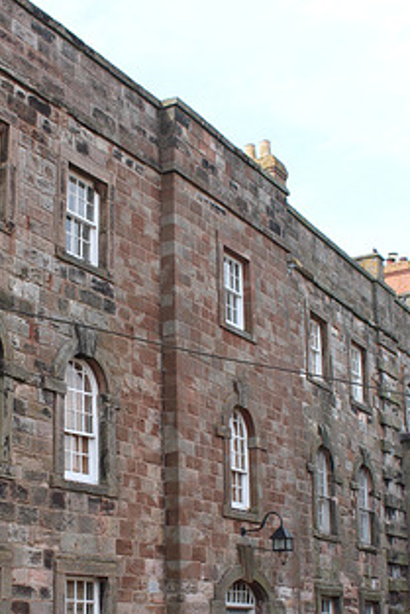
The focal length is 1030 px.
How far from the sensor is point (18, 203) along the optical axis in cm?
1390

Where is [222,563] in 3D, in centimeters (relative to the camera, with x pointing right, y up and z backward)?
(30, -420, -1667)

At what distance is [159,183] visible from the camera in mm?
17529

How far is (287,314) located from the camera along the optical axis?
2090 cm

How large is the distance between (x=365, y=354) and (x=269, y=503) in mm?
8107

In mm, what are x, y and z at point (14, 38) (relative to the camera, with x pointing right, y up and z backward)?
(-2626, 3682, -14453)

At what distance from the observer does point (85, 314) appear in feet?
48.6

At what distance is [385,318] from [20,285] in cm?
1575

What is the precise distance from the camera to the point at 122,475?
14.9m

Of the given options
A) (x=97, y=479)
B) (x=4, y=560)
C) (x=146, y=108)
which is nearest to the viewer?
(x=4, y=560)

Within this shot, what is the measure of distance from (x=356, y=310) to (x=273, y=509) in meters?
7.85

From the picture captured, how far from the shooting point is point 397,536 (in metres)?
25.9

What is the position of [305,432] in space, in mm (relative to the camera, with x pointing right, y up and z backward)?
(2044, -2571, -21174)

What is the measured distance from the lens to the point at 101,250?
51.7ft

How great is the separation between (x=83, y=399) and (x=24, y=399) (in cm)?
166

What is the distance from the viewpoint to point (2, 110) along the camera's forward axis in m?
14.0

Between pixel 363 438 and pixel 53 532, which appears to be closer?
pixel 53 532

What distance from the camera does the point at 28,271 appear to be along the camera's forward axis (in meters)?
13.8

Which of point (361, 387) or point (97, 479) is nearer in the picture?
point (97, 479)

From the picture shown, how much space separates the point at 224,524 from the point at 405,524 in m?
10.9

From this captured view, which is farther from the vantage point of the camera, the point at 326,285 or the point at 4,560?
the point at 326,285

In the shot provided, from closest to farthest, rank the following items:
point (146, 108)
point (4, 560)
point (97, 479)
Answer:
point (4, 560) → point (97, 479) → point (146, 108)

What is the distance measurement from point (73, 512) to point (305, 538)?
7.34 meters
